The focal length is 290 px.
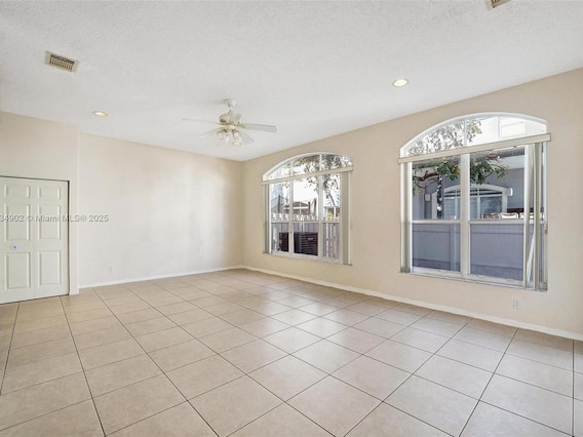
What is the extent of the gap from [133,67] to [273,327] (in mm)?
3451

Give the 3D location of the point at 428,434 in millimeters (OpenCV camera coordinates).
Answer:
(874, 1374, 1787)

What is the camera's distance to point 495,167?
386cm

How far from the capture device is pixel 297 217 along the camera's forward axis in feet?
22.5

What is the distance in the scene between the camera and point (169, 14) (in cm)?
245

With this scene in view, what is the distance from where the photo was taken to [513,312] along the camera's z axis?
3.52 meters

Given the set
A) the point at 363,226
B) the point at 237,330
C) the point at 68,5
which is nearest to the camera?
the point at 68,5

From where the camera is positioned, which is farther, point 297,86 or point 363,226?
point 363,226

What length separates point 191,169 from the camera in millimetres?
7332

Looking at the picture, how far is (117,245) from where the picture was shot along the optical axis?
246 inches

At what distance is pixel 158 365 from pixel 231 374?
2.46ft

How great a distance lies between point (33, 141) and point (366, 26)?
18.4 feet

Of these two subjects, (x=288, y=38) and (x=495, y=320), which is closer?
(x=288, y=38)

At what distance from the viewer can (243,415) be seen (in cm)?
203

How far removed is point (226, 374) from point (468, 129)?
14.3 ft

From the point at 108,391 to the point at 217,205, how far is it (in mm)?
5752

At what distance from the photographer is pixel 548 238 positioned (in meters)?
3.28

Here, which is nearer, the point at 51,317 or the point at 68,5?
the point at 68,5

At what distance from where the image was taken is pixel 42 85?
3801 millimetres

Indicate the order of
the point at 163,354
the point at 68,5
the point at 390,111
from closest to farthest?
the point at 68,5 → the point at 163,354 → the point at 390,111

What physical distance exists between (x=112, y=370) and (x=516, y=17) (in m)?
4.72

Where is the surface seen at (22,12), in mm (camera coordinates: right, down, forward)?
(-2237, -1715, 2503)

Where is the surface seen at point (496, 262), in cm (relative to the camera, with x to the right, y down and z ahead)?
(309, 66, 419)
